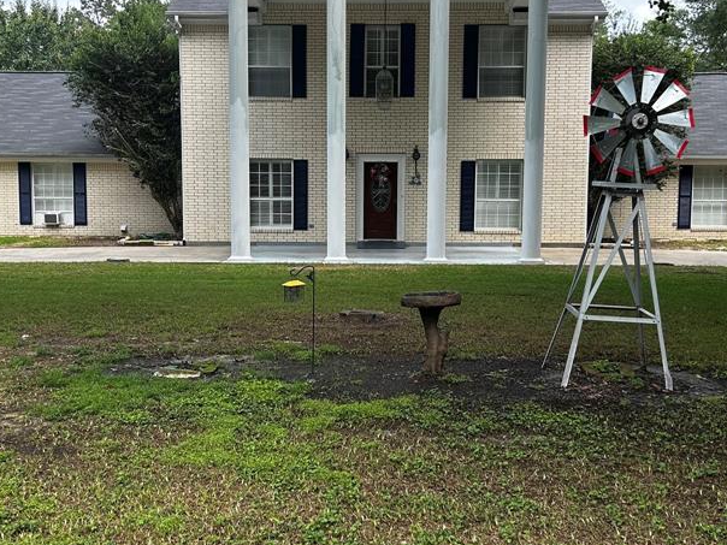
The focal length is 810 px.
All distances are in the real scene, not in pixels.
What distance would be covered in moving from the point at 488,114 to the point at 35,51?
1375 inches

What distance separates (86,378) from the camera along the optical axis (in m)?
5.94

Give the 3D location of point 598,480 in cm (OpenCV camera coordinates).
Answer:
(115, 102, 393)

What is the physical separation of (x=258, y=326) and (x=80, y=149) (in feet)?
48.1

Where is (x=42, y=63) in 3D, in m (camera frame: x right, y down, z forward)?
(-17.66, -11.52, 44.98)

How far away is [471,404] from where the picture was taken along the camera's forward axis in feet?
17.4

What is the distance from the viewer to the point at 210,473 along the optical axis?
13.0 feet

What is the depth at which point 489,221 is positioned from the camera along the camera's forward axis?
19.0 m

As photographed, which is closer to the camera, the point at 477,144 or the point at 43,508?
the point at 43,508

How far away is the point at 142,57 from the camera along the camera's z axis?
65.3ft

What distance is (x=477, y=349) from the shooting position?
7.06m

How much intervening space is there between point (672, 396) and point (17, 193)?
64.4 ft

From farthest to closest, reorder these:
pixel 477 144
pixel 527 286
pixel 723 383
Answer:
pixel 477 144 → pixel 527 286 → pixel 723 383

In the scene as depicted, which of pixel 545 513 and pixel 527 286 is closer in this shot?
pixel 545 513

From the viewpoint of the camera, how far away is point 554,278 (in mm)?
12655

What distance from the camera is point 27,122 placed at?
22530 millimetres

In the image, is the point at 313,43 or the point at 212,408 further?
the point at 313,43

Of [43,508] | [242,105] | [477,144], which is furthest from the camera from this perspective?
[477,144]

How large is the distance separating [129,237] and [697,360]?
657 inches

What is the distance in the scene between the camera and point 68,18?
4924 centimetres

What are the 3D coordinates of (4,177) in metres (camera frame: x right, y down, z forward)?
(-9.40, -2.48, 21.30)

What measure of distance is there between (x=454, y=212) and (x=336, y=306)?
9.75 meters

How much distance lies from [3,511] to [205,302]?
21.4 feet
